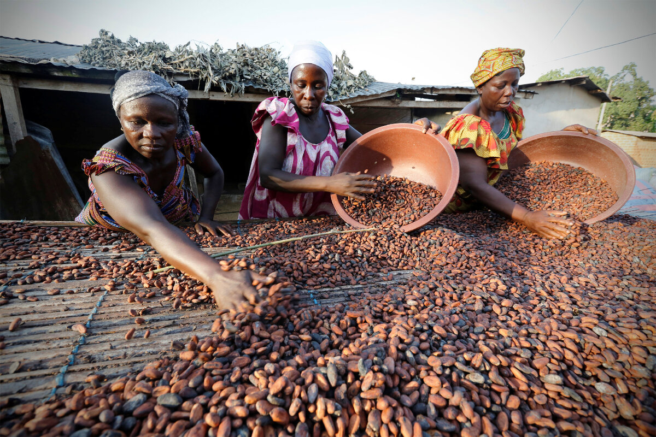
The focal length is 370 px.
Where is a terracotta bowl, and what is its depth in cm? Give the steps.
Pixel: (402, 164)
Edges: (339, 160), (458, 169)
Size in pixels = √((458 − 339)² + (169 − 160)²) = 119 px
Physical size ≈ 46.2 cm
Distance from the camera = focal length × physical size ÷ size in pixels = 370 × 46.2 ÷ 119 = 143.6 cm
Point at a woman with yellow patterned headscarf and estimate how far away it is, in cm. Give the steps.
Pixel: (495, 143)
Edges: (483, 52), (507, 216)
Size in pixels = √((507 − 483)² + (216 − 52)²) = 166 px
Physical size ≈ 64.7 cm
Distance from the camera = focal length × physical size ÷ size in pixels = 370 × 64.7 ÷ 166 = 144.2 cm
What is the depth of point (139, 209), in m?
0.970
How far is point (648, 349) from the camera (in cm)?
79.0
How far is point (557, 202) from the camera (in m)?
1.466
